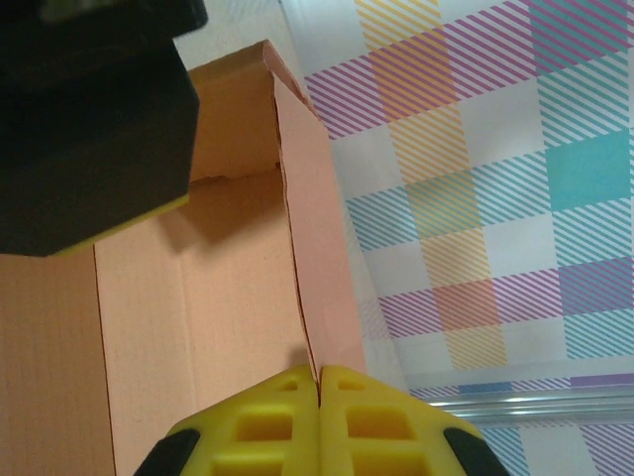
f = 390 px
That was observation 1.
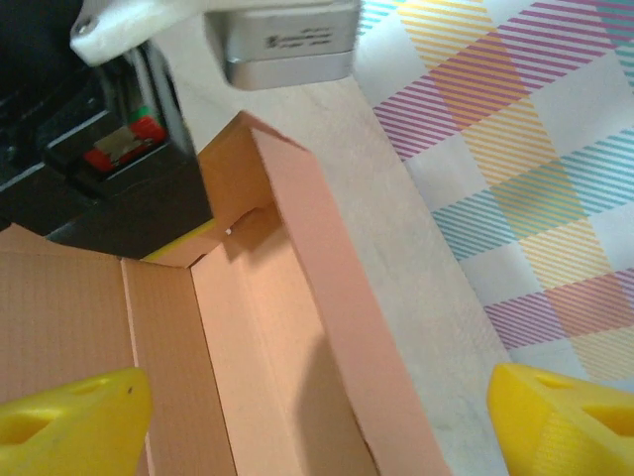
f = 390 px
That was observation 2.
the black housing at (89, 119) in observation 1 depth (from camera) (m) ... 0.061
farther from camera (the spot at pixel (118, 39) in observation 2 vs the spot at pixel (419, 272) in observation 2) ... spot at pixel (419, 272) in observation 2
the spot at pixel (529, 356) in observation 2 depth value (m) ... 0.618
